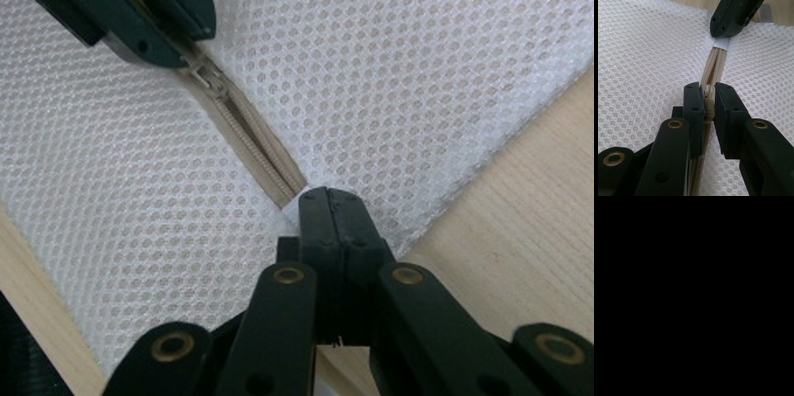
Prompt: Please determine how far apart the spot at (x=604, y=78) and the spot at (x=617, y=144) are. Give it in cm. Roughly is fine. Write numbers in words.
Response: five centimetres

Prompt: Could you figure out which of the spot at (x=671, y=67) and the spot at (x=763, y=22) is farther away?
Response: the spot at (x=763, y=22)

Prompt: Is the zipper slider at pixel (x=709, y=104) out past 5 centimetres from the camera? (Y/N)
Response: Y

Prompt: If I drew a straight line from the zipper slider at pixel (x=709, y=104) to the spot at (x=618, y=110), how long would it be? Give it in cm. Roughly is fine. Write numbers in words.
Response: six centimetres

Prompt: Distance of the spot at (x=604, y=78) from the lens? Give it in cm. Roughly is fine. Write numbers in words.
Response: twelve centimetres

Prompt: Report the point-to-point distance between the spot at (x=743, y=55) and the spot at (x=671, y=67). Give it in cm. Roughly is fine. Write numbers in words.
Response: six centimetres

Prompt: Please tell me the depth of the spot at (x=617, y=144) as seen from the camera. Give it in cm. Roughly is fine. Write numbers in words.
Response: eleven centimetres

